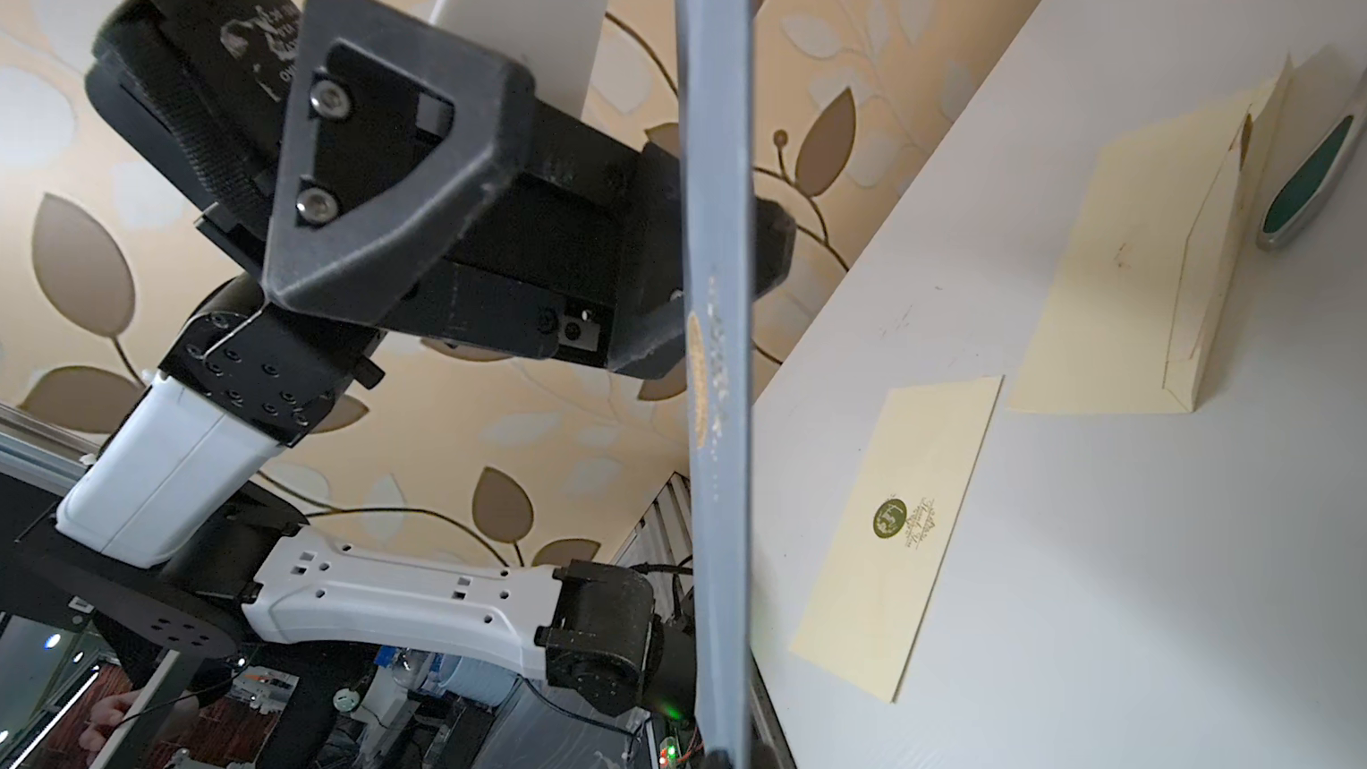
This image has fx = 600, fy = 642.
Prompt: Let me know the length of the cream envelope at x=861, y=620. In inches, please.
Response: 9 in

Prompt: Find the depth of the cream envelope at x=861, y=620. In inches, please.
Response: 16 in

